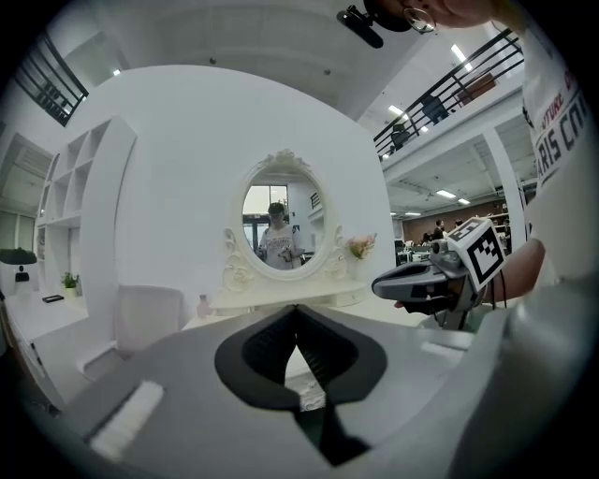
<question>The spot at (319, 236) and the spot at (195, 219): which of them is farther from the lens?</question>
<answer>spot at (319, 236)</answer>
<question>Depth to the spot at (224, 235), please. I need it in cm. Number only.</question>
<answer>67.6</answer>
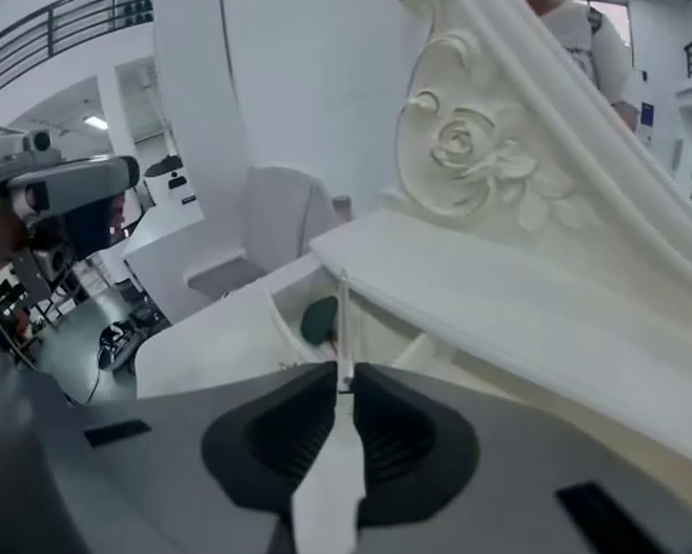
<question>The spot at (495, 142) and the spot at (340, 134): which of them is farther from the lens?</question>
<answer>spot at (340, 134)</answer>
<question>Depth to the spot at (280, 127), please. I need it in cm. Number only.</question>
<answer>46.3</answer>
